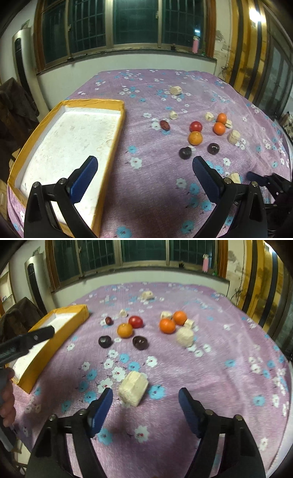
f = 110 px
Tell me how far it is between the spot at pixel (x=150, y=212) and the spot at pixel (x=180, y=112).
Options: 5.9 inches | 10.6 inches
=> 10.6 inches
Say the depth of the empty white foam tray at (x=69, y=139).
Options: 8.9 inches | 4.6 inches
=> 8.9 inches
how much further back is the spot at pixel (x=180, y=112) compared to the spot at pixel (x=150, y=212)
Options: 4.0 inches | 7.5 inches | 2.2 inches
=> 7.5 inches
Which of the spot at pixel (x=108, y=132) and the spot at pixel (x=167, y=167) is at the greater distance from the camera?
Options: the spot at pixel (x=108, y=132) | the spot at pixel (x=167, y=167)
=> the spot at pixel (x=108, y=132)
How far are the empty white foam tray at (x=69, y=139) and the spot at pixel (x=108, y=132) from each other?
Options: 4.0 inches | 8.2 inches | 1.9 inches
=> 4.0 inches
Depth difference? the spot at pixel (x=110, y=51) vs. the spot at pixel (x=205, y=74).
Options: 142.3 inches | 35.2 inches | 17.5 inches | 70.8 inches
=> 17.5 inches
